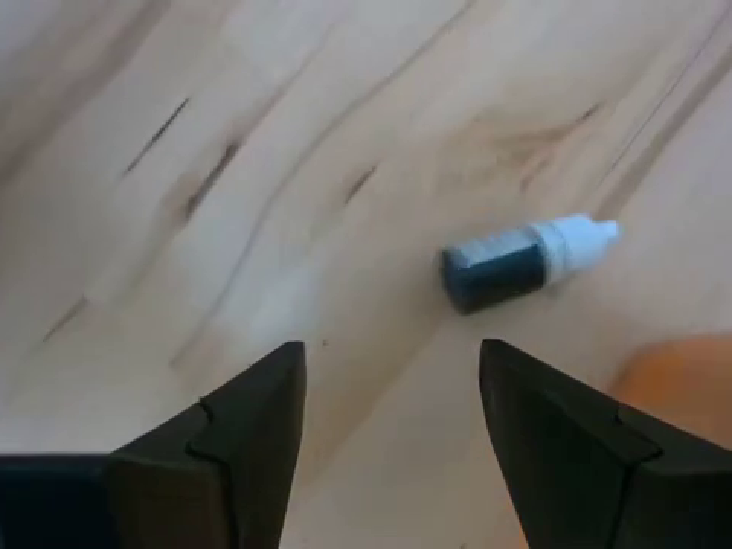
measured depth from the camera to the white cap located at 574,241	0.134 meters
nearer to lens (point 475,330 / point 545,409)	point 545,409
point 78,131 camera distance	0.146 meters
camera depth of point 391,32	0.149 meters
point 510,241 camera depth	0.138 meters
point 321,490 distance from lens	0.139 meters
